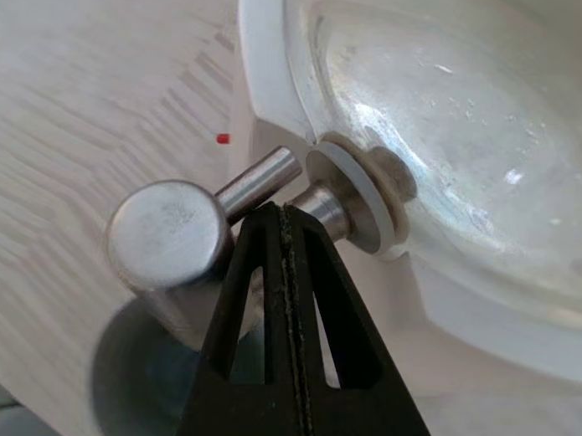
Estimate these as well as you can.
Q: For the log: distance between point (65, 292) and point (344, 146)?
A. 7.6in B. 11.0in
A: B
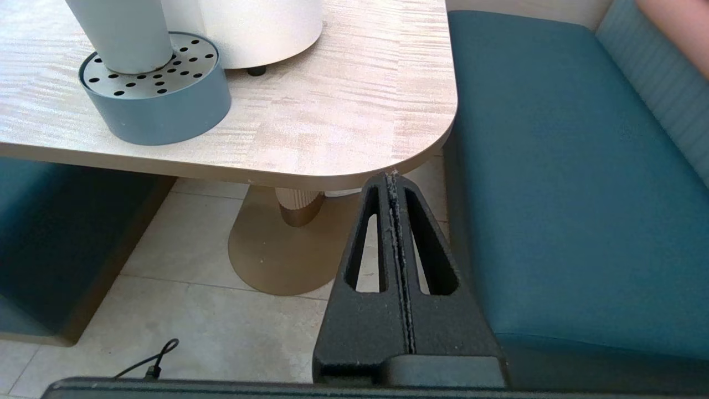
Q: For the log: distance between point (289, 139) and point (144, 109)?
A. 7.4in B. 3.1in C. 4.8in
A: C
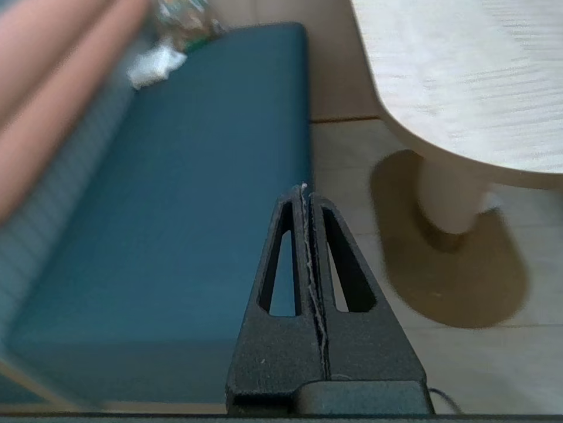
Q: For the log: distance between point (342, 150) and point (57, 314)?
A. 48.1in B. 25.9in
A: A
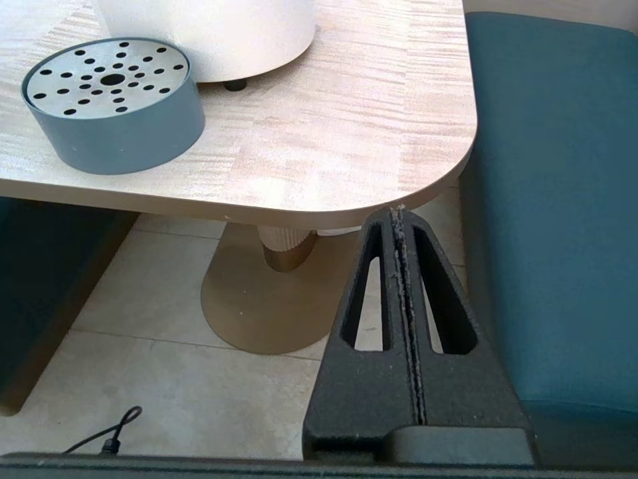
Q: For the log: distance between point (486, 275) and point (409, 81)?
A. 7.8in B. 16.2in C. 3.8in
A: B
